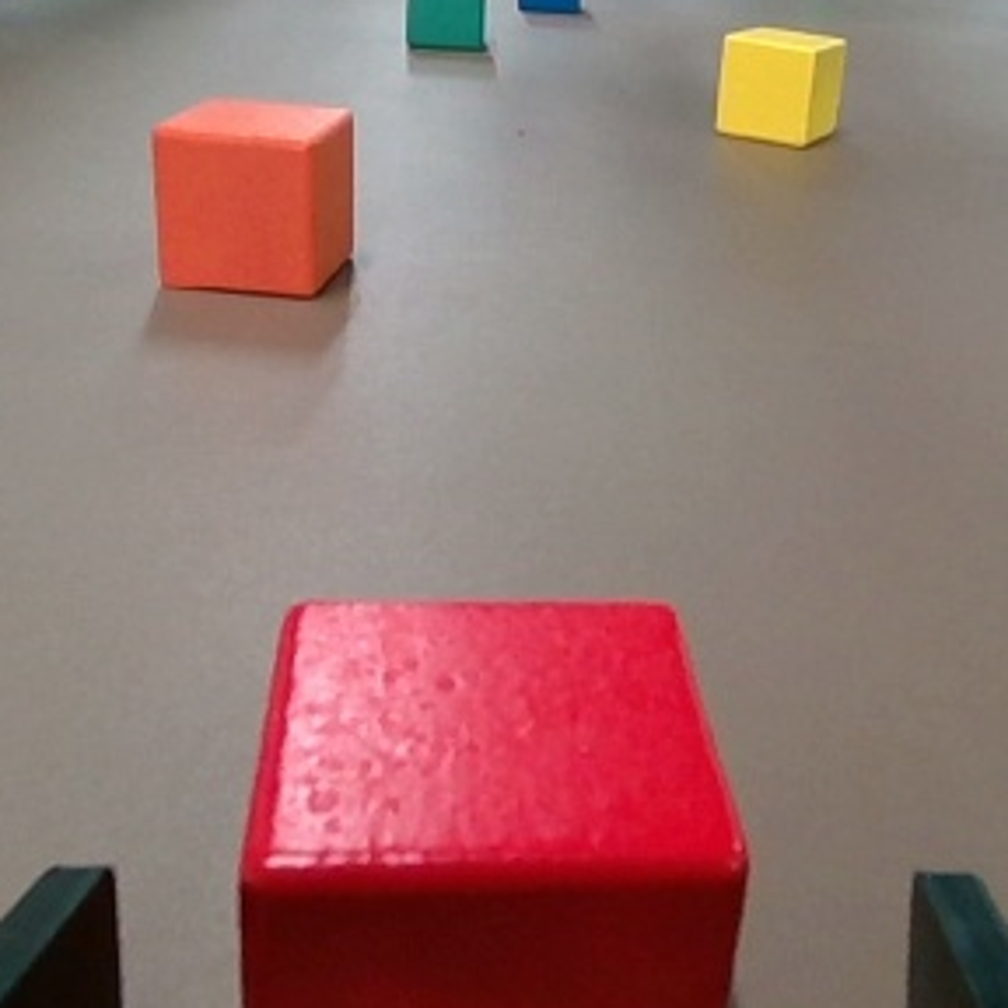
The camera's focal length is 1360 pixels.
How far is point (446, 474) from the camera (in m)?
0.308
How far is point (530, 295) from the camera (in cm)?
42.8
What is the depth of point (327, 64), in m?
0.801
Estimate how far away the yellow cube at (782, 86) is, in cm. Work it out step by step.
Real span ≈ 5.8 cm
Edge pixels: (723, 78), (837, 94)
Apparent span = √((837 − 723)² + (94 − 78)²) = 115 px
Distance = focal length × real span / apparent span = 1360 × 5.8 / 115 = 68.6 cm
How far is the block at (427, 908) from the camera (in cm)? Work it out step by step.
Real span ≈ 4.8 cm
Edge pixels: (239, 908), (740, 908)
Apparent span = 740 − 239 = 501 px
Distance = focal length × real span / apparent span = 1360 × 4.8 / 501 = 13.0 cm
